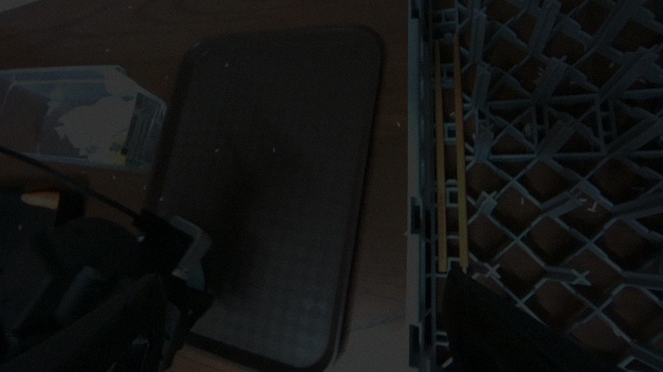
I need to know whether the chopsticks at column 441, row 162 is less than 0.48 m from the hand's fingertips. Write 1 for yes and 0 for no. 1
